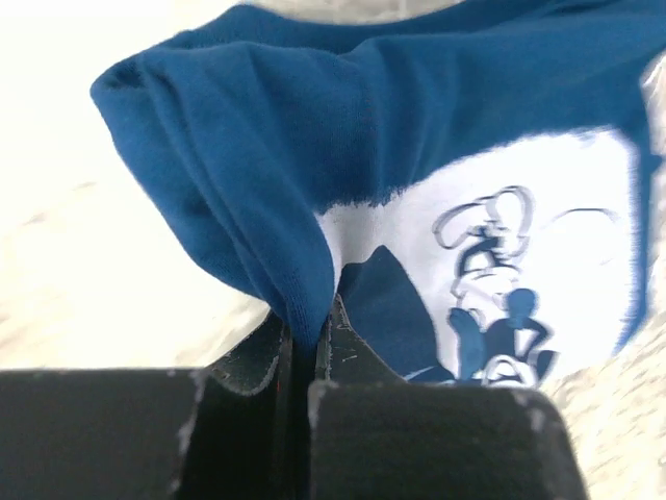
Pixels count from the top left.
**Question:** How much farther away does the spot at pixel x=514, y=319 sit than the spot at pixel x=376, y=67? Reply in plain English.
**Answer:** The spot at pixel x=514, y=319 is farther from the camera than the spot at pixel x=376, y=67 by 5.3 centimeters.

**Question:** i need the depth for the spot at pixel x=374, y=326
Reply in plain English.
**Answer:** In this image, the depth of the spot at pixel x=374, y=326 is roughly 18.4 centimeters.

**Question:** how far away is the spot at pixel x=483, y=140 from the camera in this shot
Reply in plain English.
**Answer:** From where the picture was taken, the spot at pixel x=483, y=140 is about 18.3 centimeters away.

**Question:** Estimate the distance that separates the spot at pixel x=374, y=326 and the spot at pixel x=514, y=319. Reply in plain English.
**Answer:** Measured in 3D, the distance from the spot at pixel x=374, y=326 to the spot at pixel x=514, y=319 is 8.0 centimeters.

**Question:** What's the camera's distance to the spot at pixel x=452, y=56? Reply in plain English.
**Answer:** The spot at pixel x=452, y=56 sits 16.7 centimeters from the camera.

**Question:** Along the viewing direction, how far away is the spot at pixel x=370, y=160? Reply in plain English.
**Answer:** Measured from the camera, the spot at pixel x=370, y=160 is 16.4 centimeters away.

**Question:** Report the depth value at the spot at pixel x=608, y=21. Reply in plain English.
**Answer:** The spot at pixel x=608, y=21 is at a depth of 17.7 centimeters.

